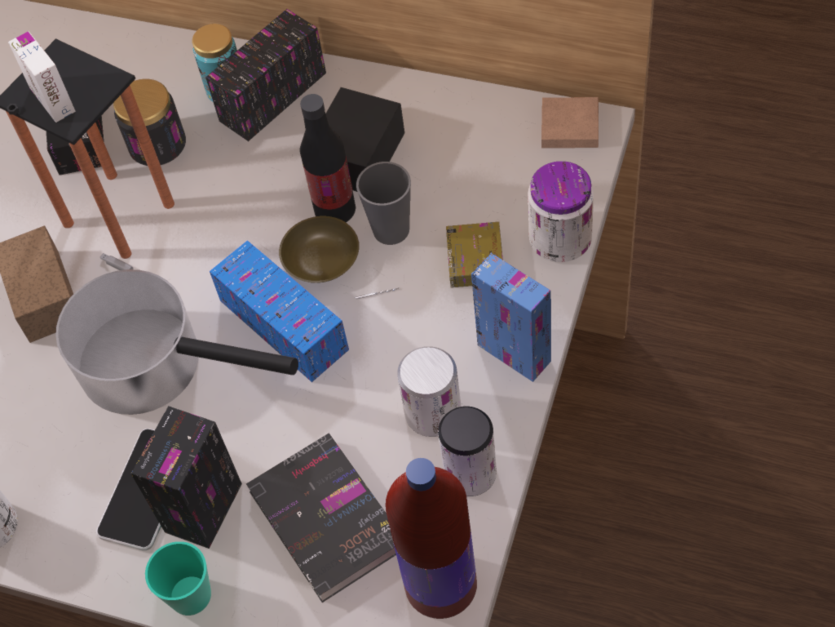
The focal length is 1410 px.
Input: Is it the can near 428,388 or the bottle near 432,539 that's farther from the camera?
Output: the can
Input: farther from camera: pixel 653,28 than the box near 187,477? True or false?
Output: true
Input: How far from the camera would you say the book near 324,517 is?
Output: approx. 1.74m
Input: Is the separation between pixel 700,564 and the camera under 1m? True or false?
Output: false
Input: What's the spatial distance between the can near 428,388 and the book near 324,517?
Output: approx. 0.20m
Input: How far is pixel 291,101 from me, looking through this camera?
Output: approx. 2.13m
